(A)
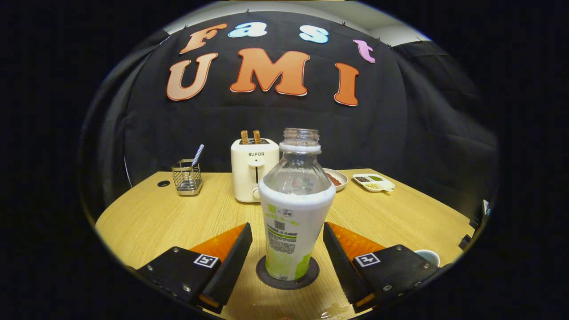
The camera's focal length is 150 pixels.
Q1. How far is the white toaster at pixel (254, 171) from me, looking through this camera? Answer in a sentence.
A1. The distance between the camera and the white toaster at pixel (254, 171) comes out to 32.9 cm.

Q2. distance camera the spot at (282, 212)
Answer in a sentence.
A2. The photo places the spot at (282, 212) at a depth of 9.4 cm.

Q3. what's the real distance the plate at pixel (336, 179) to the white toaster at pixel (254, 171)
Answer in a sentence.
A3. The real-world distance between the plate at pixel (336, 179) and the white toaster at pixel (254, 171) is approximately 32.5 cm.

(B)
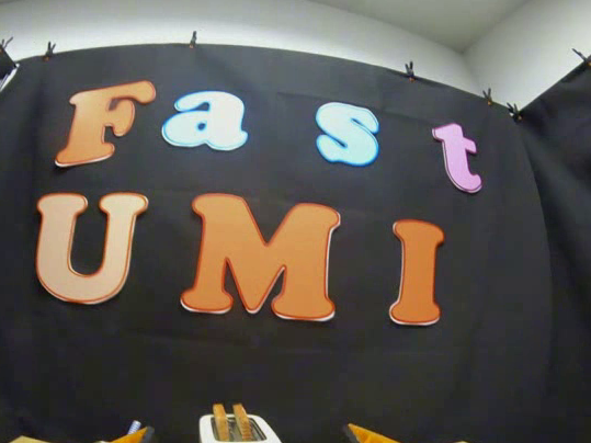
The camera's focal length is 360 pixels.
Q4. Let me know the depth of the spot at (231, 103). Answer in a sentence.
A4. The estimated depth of the spot at (231, 103) from the camera is 93.4 cm.

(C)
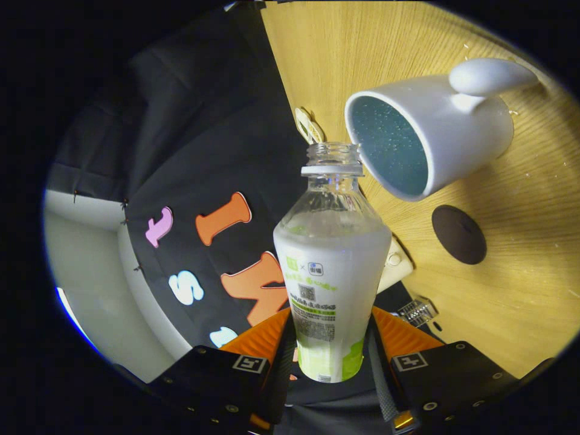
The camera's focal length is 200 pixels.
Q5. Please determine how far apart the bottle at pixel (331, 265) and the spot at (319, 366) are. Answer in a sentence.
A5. Taking depth into account, the bottle at pixel (331, 265) and the spot at (319, 366) are 10.7 cm apart.

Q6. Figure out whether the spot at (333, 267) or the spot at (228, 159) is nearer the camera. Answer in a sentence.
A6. Out of the spot at (228, 159) and the spot at (333, 267), closest to the camera is the spot at (333, 267).

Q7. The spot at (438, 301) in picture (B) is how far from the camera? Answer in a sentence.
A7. The depth at the spot at (438, 301) in picture (B) is 84.6 cm.

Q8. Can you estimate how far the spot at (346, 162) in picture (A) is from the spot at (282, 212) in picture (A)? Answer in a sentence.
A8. As the crow flies, the spot at (282, 212) in picture (A) to the spot at (346, 162) in picture (A) is 69.8 cm.

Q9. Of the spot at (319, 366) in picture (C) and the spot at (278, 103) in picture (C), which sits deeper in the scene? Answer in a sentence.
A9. In terms of distance to the camera, between the spot at (319, 366) in picture (C) and the spot at (278, 103) in picture (C) the larger belongs to the spot at (278, 103) in picture (C).

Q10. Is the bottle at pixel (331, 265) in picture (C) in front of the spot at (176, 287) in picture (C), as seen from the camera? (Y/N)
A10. Y

